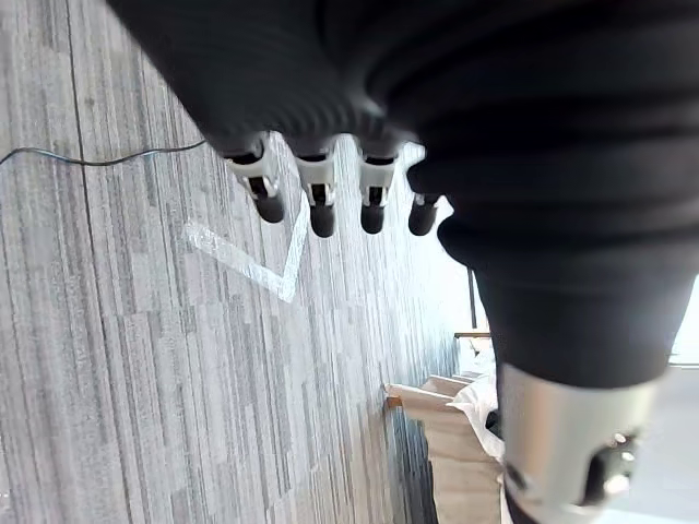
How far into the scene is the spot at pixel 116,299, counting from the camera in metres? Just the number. 0.615
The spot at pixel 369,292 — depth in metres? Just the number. 1.487
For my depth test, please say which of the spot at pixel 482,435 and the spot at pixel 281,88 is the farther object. spot at pixel 482,435
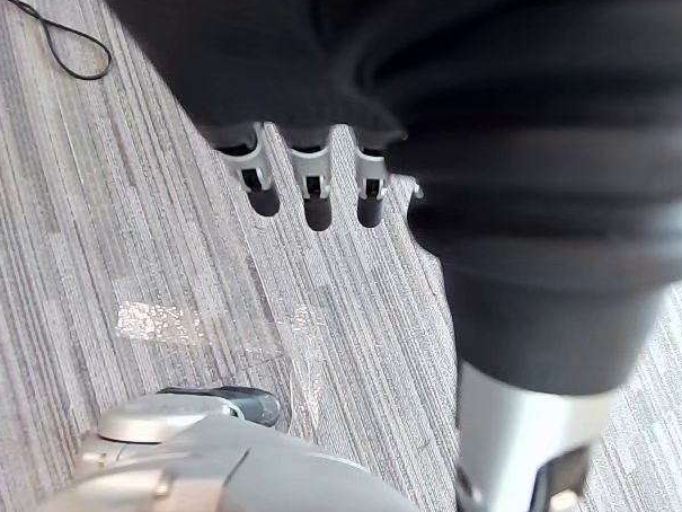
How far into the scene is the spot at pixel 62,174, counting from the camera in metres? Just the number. 0.579
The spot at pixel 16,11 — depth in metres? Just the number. 0.627
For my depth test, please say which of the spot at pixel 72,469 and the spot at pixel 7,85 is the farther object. spot at pixel 7,85
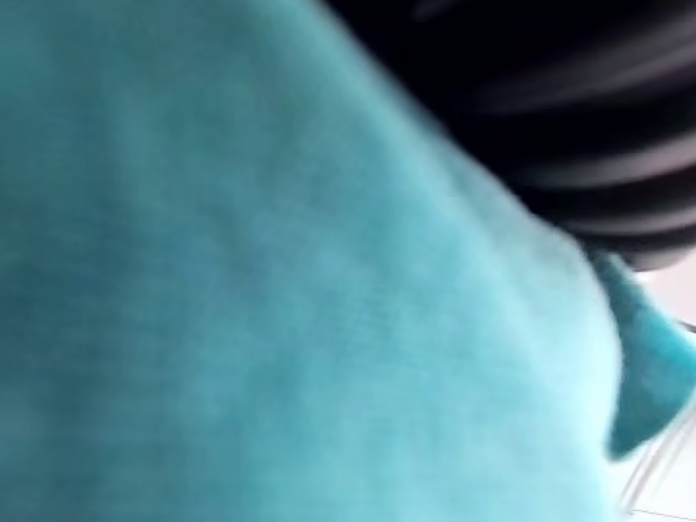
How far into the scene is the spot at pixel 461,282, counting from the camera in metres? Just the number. 0.065
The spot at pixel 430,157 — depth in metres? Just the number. 0.067
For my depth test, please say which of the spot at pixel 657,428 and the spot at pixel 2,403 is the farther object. spot at pixel 657,428
